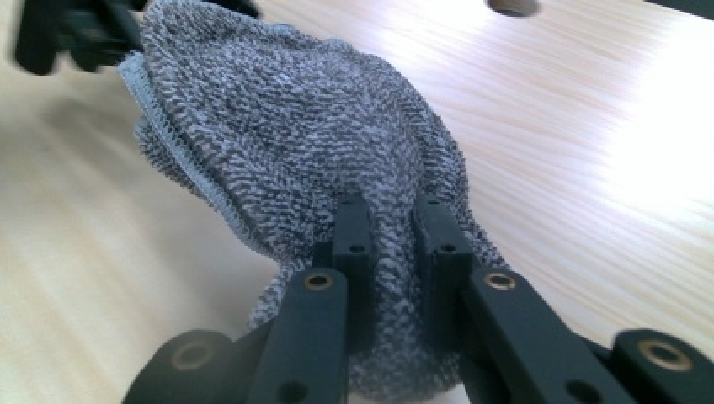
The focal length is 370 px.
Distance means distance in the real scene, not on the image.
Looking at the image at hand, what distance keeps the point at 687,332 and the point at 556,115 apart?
146 millimetres

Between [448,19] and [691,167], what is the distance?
21.1cm

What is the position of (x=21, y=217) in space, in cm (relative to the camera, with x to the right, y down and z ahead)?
(-18.6, 0.9, 20.1)

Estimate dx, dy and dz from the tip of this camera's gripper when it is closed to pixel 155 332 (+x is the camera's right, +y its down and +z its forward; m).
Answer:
(-0.100, 0.053, 0.053)

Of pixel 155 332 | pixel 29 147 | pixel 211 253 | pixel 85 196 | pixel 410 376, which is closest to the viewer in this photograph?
pixel 410 376

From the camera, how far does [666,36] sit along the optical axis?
30.6 centimetres

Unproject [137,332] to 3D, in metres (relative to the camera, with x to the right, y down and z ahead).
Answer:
(-0.100, 0.060, 0.165)

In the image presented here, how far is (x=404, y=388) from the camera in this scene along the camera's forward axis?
0.078 meters

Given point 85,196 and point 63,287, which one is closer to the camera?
point 63,287

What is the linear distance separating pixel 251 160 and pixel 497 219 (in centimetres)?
15.1

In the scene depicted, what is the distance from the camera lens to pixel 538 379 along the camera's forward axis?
0.046 metres

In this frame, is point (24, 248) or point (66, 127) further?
point (66, 127)

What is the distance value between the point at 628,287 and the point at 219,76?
0.663 ft

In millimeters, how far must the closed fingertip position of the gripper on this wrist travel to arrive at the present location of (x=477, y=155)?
137

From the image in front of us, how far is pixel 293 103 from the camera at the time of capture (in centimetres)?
9.8

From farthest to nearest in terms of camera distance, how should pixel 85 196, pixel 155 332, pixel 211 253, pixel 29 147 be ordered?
pixel 29 147
pixel 85 196
pixel 211 253
pixel 155 332

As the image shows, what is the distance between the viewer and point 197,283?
0.587 feet

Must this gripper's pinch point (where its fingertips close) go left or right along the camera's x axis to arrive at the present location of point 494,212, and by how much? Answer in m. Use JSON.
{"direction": "right", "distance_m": 0.067}

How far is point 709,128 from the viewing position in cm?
24.2

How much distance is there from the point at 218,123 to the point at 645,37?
369 mm

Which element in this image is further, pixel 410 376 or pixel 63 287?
pixel 63 287

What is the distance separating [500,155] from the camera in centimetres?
22.7

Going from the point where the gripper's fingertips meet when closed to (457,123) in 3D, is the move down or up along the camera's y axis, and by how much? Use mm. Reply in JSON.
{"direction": "up", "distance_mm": 58}

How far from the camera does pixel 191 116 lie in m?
0.092

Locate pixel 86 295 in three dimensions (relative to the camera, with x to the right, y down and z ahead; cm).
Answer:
(-13.0, 4.5, 17.5)

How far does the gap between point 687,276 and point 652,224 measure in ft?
0.100

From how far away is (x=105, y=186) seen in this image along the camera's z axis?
0.215m
